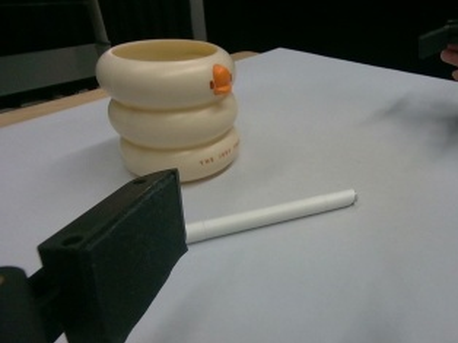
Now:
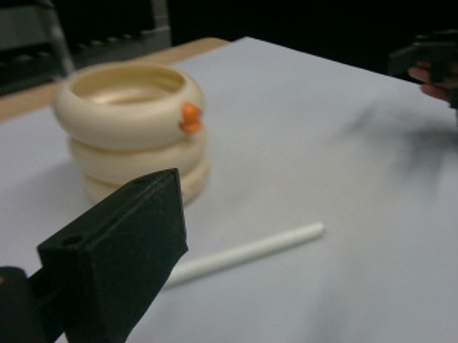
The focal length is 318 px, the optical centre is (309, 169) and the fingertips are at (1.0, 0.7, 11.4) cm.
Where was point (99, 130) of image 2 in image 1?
[136, 86]
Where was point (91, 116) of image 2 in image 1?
[130, 71]
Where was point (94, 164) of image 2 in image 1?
[131, 126]
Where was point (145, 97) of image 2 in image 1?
[179, 60]
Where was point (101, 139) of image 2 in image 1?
[137, 95]
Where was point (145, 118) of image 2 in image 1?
[178, 76]
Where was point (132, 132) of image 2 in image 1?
[165, 87]
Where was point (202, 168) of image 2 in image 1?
[232, 139]
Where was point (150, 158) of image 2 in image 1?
[184, 119]
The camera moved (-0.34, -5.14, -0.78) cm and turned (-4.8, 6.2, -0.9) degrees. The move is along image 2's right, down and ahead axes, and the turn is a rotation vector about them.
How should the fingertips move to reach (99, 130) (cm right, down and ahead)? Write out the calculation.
Match in image 1: (136, 86)
Lens distortion: small
Corrected for the turn = (136, 86) rotated by (4.8, -6.2, 0.9) degrees = (84, 47)
Shift in y = 47 - 130 = -83 px
Pixels from centre = 47 - 169 = -122 px
Depth = (focal length * move down - pixels from centre * move ahead) / shift = (318 * (-5.14) - (-122) * (-0.78)) / (-83) = (-1634.52 - 95.16) / (-83) = -1729.68 / (-83) = 20.8 cm
Right of the camera ≈ -13.9 cm
Down from the camera ≈ -2.6 cm
From the fingertips = (right, down, depth) - fingertips = (-13.9, -2.6, 20.8) - (1.0, 0.7, 11.4) = (-14.9, -3.3, 9.4) cm
Would the fingertips close on that exact spot? no
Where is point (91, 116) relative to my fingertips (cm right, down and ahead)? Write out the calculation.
Match in image 1: (130, 71)
Lens distortion: small
Corrected for the turn = (130, 71) rotated by (4.8, -6.2, 0.9) degrees = (77, 29)
Shift in y = 29 - 116 = -87 px
Pixels from centre = 29 - 169 = -140 px
Depth = (focal length * move down - pixels from centre * move ahead) / shift = (318 * (-5.14) - (-140) * (-0.78)) / (-87) = (-1634.52 - 109.2) / (-87) = -1743.72 / (-87) = 20.0 cm
Right of the camera ≈ -13.9 cm
Down from the camera ≈ -3.4 cm
From the fingertips = (right, down, depth) - fingertips = (-13.9, -3.4, 20.0) - (1.0, 0.7, 11.4) = (-14.9, -4.1, 8.6) cm
Would the fingertips close on that exact spot? no
